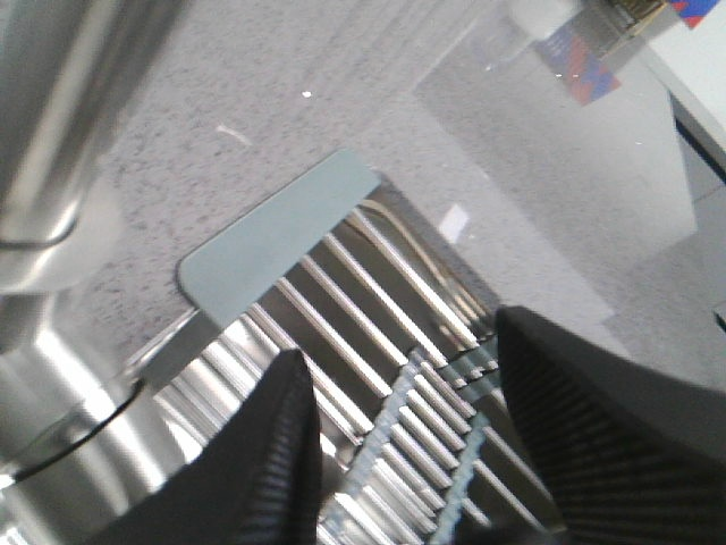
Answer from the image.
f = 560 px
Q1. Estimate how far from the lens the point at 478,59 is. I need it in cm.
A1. ~66.1 cm

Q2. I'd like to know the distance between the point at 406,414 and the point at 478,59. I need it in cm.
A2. ~46.9 cm

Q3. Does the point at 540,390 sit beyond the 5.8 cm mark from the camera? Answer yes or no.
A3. yes

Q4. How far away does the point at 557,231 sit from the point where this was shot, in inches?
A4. ~21.2 in

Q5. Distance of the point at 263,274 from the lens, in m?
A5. ~0.275 m

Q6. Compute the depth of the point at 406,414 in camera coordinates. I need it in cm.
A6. ~34.0 cm

